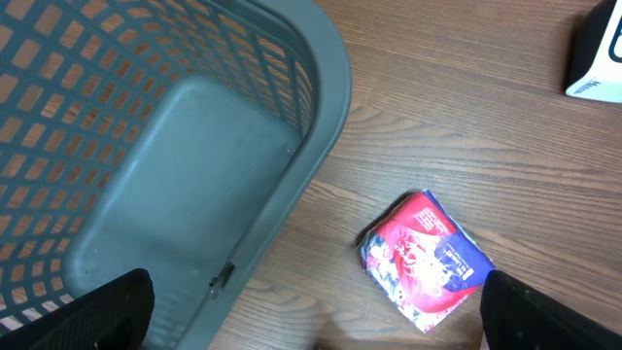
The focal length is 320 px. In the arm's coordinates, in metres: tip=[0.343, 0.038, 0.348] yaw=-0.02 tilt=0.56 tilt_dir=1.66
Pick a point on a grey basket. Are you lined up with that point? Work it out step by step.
Grey basket: pixel (176, 97)
Going straight down, the gripper lands at: (326, 224)
Offset right in the image ~ -0.219 m
Offset up in the image ~ 0.180 m
Image right, in the arm's axes = (cos(yaw), sin(yaw)) = (cos(-0.02), sin(-0.02)) = (1.000, -0.020)
Image up, in the arm's axes = (-sin(yaw), cos(yaw)) = (0.020, 1.000)
Move = offset right * image right + offset up * image up = -0.219 * (1.000, -0.020) + 0.180 * (0.020, 1.000) = (-0.215, 0.184) m
New position = tip + move = (0.343, 0.038) + (-0.215, 0.184) = (0.128, 0.222) m
Length of the move = sqrt((-0.215)**2 + 0.184**2) = 0.283 m
Lined up (within 0.02 m)? 0.283 >= 0.02, so no
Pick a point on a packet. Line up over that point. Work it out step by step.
Packet: pixel (426, 263)
Going straight down, the gripper lands at: (326, 224)
Offset right in the image ~ 0.120 m
Offset up in the image ~ -0.042 m
Image right, in the arm's axes = (cos(yaw), sin(yaw)) = (cos(-0.02), sin(-0.02)) = (1.000, -0.020)
Image up, in the arm's axes = (-sin(yaw), cos(yaw)) = (0.020, 1.000)
Move = offset right * image right + offset up * image up = 0.120 * (1.000, -0.020) + (-0.042) * (0.020, 1.000) = (0.119, -0.044) m
New position = tip + move = (0.343, 0.038) + (0.119, -0.044) = (0.462, -0.006) m
Length of the move = sqrt(0.119**2 + (-0.044)**2) = 0.127 m
Lined up to begin with (within 0.02 m)? 0.127 >= 0.02, so no
